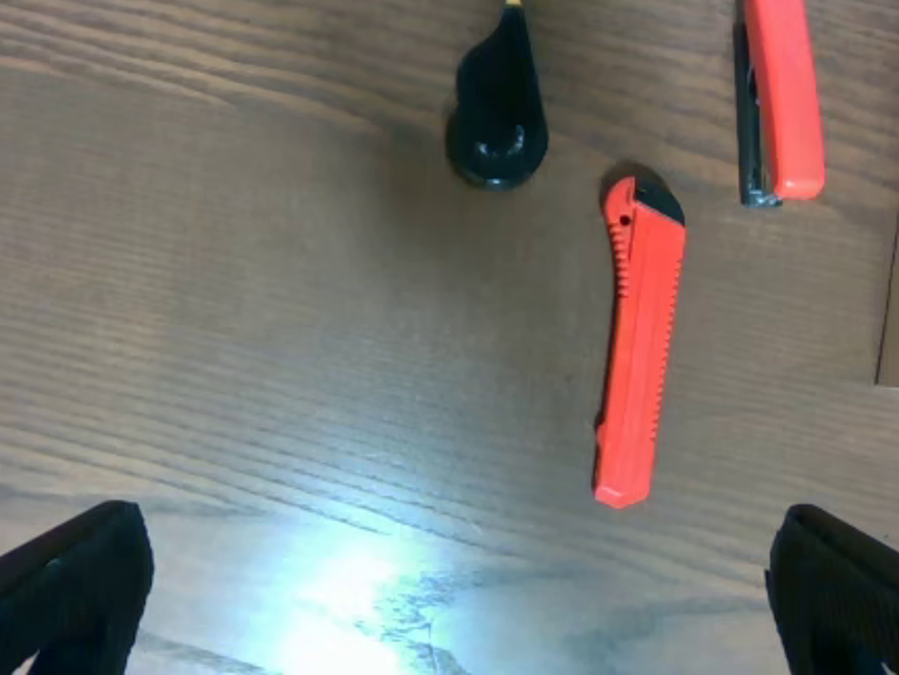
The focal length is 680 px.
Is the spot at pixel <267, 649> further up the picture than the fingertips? no
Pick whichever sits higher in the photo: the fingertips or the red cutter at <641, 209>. the red cutter at <641, 209>
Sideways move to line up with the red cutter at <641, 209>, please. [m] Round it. right 0.09 m
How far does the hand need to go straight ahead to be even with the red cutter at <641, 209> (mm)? approximately 223 mm
